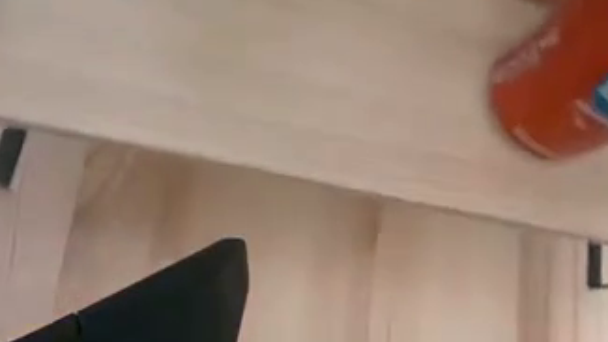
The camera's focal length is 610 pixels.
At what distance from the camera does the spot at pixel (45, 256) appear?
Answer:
Approx. 366 millimeters
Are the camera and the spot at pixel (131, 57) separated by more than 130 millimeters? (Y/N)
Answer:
Y
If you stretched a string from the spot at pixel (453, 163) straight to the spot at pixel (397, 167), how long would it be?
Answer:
Approx. 28 millimeters
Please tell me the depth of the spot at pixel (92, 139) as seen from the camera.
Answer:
Approx. 245 millimeters
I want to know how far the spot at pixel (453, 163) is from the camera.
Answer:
Approx. 269 millimeters
